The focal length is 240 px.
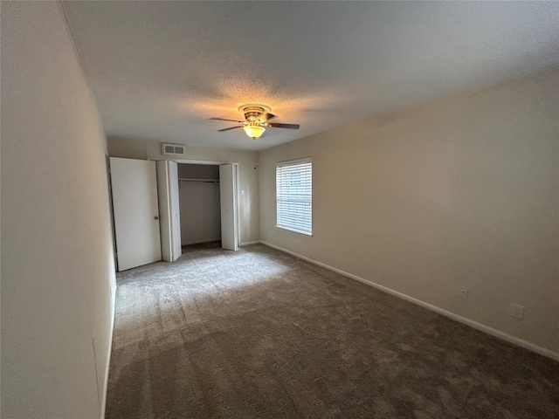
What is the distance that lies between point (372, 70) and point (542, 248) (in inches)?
83.7

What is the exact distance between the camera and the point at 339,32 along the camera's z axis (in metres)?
1.45

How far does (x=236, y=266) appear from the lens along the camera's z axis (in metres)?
4.37

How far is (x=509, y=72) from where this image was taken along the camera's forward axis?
6.56ft

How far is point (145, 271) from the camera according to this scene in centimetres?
411

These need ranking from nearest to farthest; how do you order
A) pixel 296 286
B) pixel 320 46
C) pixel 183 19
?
pixel 183 19, pixel 320 46, pixel 296 286

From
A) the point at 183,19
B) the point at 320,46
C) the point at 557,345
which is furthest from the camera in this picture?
the point at 557,345

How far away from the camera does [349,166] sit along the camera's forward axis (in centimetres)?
365

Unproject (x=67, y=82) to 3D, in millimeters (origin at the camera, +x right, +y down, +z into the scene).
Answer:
(-1195, -717, 1337)

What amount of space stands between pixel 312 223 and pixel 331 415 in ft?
10.3

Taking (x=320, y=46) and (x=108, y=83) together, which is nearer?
(x=320, y=46)

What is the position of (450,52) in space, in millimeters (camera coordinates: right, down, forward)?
(1222, -1122, 1695)

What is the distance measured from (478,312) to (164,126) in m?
4.53

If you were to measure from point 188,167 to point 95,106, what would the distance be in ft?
11.8

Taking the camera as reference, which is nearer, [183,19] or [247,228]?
[183,19]

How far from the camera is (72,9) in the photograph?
1245 mm

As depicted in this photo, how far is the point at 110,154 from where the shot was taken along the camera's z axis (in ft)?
13.8

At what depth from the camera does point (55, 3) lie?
3.73 ft

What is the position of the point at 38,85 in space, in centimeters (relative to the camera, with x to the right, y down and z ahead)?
(-86, -45, 85)

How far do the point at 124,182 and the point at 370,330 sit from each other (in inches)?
167

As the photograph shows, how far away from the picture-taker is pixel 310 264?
4.48m

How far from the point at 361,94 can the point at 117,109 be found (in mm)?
2739

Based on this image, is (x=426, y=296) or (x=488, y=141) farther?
(x=426, y=296)
